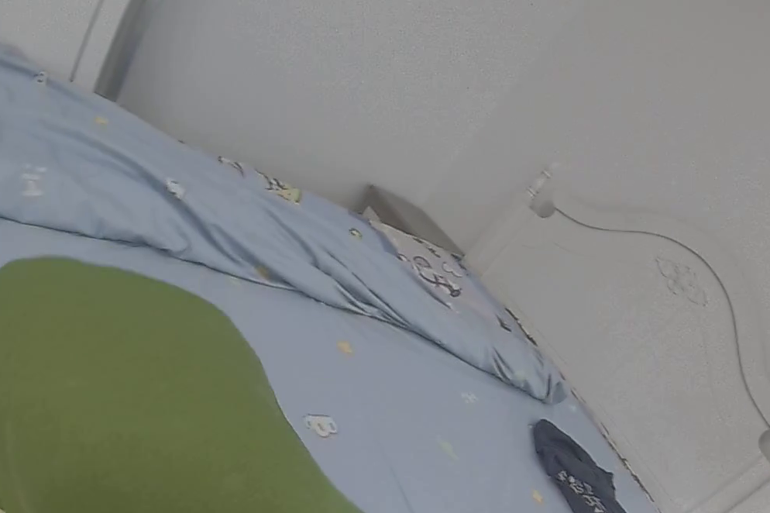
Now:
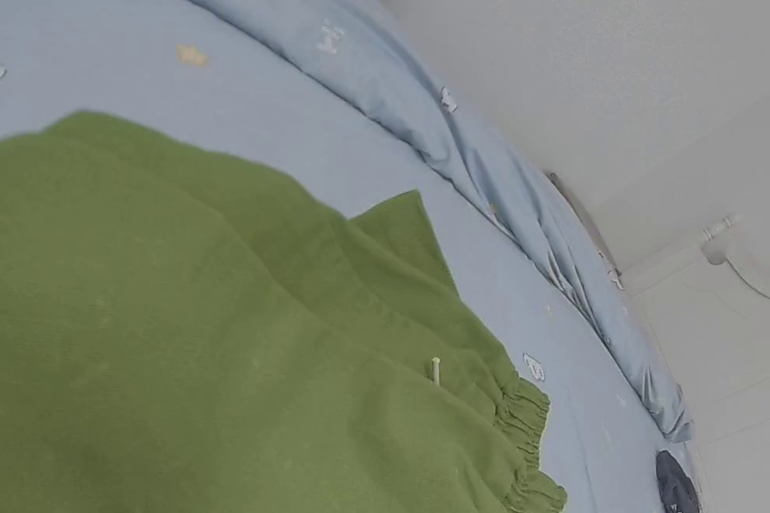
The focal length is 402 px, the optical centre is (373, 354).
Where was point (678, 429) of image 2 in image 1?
[552, 391]
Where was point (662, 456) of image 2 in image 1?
[538, 427]
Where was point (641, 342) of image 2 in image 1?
[477, 328]
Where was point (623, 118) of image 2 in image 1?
[420, 111]
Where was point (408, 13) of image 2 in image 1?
[177, 84]
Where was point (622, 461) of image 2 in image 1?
[475, 462]
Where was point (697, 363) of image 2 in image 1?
[561, 314]
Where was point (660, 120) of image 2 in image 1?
[456, 100]
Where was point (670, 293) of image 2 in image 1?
[514, 258]
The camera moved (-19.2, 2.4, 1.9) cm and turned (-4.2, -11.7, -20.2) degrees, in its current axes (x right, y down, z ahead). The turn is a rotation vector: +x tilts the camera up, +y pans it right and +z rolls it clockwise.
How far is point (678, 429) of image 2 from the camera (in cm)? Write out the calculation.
Match in image 1: (552, 391)
Lens distortion: too large to triangulate
Depth by eye: about 93.3 cm
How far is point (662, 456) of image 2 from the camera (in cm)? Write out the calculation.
Match in image 1: (538, 427)
Lens distortion: too large to triangulate
Depth by eye: about 79.9 cm
